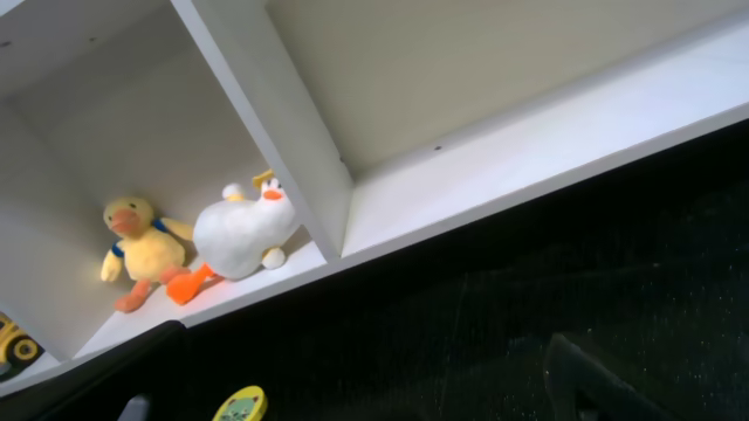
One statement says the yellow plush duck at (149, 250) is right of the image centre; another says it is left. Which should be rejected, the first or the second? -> the first
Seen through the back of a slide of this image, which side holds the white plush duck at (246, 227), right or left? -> right
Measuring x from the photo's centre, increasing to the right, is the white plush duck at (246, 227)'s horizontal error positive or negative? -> negative
